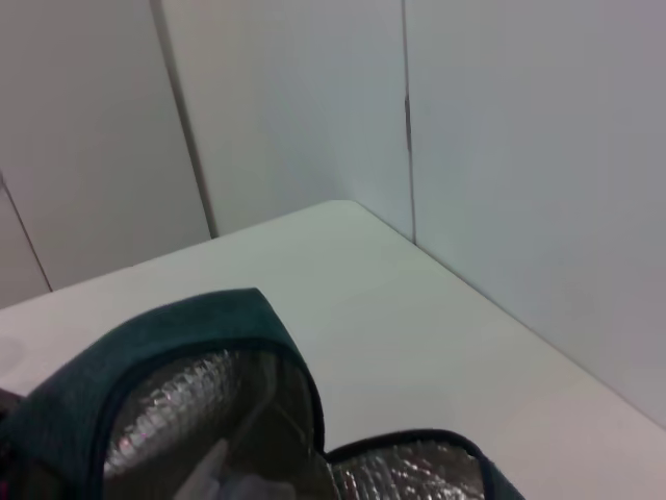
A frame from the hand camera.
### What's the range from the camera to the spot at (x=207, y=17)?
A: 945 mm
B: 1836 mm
A

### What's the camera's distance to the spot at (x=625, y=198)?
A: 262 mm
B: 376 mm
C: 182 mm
B

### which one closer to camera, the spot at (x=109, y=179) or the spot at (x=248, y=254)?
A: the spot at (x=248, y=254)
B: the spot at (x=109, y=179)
A

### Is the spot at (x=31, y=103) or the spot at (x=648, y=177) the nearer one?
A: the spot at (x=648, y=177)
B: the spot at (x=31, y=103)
A

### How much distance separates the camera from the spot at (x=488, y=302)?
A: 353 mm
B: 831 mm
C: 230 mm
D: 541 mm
D

